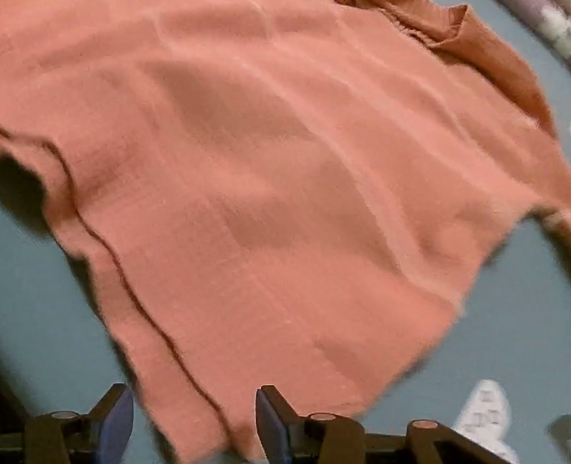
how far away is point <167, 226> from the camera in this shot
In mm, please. 209 mm
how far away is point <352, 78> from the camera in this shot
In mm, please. 343 mm
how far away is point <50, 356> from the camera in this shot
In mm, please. 161 mm
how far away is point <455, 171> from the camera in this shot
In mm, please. 321 mm
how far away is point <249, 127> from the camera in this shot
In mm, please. 266 mm
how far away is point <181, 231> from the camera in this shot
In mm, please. 210 mm
